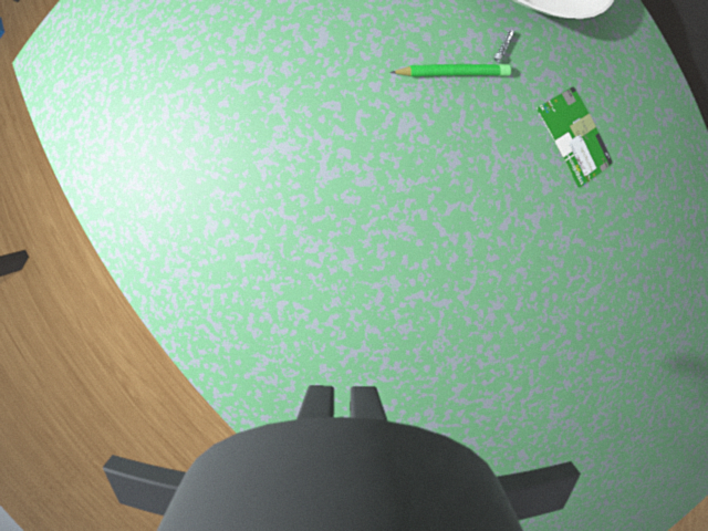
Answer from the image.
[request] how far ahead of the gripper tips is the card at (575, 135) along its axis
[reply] 189 mm.
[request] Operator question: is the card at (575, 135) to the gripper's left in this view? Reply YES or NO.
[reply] NO.
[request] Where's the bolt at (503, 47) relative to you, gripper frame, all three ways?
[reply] 141 mm to the right, 203 mm up and 186 mm forward.
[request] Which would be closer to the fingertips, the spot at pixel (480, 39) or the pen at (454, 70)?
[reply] The pen at (454, 70).
